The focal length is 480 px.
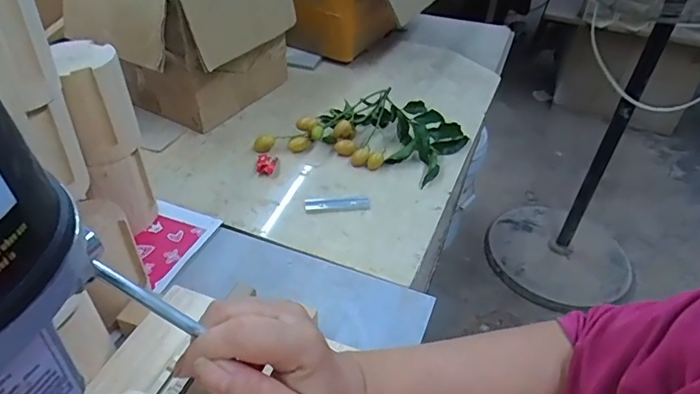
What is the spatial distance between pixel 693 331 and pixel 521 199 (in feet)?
4.986

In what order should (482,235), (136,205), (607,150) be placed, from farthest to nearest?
1. (482,235)
2. (607,150)
3. (136,205)

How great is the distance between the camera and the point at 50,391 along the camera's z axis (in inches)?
6.93

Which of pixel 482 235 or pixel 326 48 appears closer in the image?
pixel 326 48

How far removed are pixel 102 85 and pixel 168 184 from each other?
0.194 m

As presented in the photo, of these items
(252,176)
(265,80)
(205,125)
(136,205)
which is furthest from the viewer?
(265,80)

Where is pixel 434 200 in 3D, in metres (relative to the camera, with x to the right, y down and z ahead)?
(0.107, 0.005, 0.616)

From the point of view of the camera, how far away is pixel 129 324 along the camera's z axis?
0.439 metres

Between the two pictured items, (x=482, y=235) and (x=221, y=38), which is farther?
(x=482, y=235)

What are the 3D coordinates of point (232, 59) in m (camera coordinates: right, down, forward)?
(-0.167, -0.196, 0.690)

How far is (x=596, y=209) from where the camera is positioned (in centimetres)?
162.6

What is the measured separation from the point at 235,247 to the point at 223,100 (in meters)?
0.269

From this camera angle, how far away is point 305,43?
2.947 feet

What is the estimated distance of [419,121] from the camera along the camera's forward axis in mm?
671

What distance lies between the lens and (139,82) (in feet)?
2.391

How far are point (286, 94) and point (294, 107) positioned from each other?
0.039m

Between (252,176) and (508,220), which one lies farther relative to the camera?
(508,220)

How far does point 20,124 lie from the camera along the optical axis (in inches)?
14.96

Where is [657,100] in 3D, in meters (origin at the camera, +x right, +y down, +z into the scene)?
(1.281, -0.401, 2.019)

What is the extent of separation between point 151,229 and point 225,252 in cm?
9.8

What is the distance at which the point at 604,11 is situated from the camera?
70.77 inches

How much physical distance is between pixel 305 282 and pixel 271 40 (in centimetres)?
43.0

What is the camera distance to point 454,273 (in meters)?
1.437
